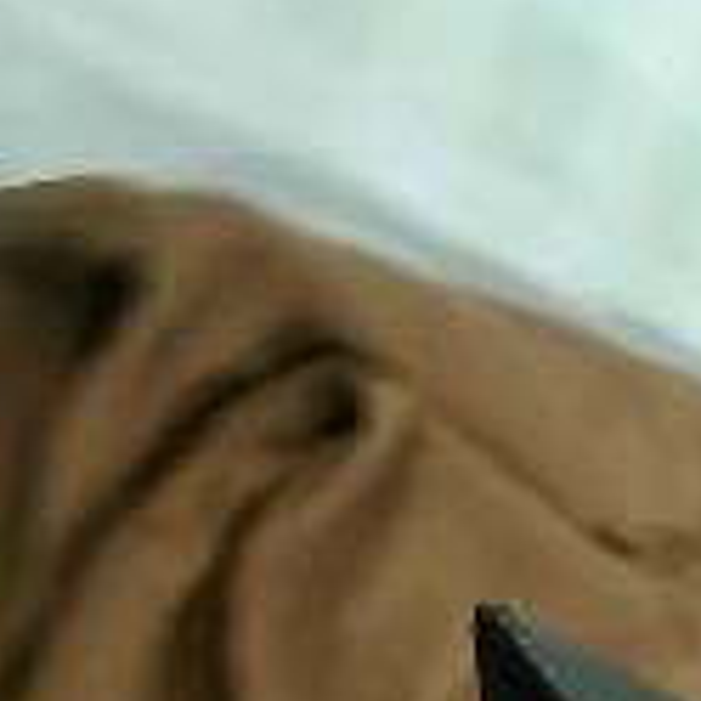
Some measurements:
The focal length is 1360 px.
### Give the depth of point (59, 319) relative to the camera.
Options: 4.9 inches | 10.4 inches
10.4 inches

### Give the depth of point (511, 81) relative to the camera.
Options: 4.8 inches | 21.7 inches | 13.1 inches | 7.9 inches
13.1 inches

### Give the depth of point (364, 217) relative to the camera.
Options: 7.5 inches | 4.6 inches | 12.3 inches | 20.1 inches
12.3 inches

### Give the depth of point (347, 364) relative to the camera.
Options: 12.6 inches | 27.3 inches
12.6 inches

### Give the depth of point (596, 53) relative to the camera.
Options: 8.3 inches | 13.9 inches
13.9 inches

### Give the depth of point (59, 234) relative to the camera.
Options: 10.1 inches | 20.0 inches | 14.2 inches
10.1 inches

